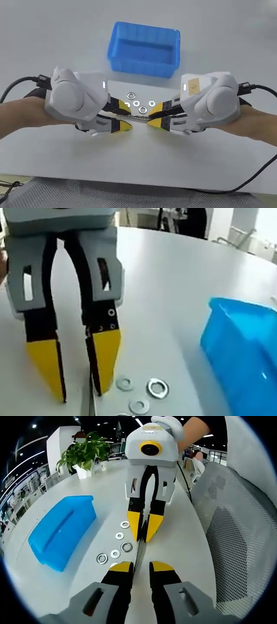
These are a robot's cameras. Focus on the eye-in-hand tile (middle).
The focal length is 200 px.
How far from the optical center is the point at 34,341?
0.386ft

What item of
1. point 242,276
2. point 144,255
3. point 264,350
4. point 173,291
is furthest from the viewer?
point 242,276

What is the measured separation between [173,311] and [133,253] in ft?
0.74

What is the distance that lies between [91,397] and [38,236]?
12.9 centimetres

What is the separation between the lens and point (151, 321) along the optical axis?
23.3cm

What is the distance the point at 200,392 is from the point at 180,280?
0.23 metres

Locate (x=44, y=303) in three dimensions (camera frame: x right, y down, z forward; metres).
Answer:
(-0.063, -0.007, 0.124)

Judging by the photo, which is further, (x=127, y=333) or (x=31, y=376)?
(x=127, y=333)

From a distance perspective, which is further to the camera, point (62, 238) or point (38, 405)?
point (62, 238)

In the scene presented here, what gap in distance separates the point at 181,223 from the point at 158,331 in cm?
236.6

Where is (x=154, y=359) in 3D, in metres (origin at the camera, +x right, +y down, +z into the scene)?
(0.016, 0.044, 0.184)

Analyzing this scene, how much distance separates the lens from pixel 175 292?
1.012ft

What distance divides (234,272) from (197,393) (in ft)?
1.41

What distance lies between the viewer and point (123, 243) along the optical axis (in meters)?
0.51

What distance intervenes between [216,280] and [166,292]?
0.16m

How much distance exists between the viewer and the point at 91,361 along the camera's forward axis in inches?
5.42

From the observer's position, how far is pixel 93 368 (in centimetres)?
13.7

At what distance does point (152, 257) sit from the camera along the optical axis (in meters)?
0.44

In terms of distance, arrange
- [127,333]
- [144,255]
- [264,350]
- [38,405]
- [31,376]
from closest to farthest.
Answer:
[38,405] → [31,376] → [127,333] → [264,350] → [144,255]

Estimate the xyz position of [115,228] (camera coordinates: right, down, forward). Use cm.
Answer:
(-1.5, -6.8, 15.1)

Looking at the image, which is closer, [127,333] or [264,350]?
[127,333]

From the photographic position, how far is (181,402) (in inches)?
5.89

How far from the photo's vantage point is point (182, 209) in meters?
2.07
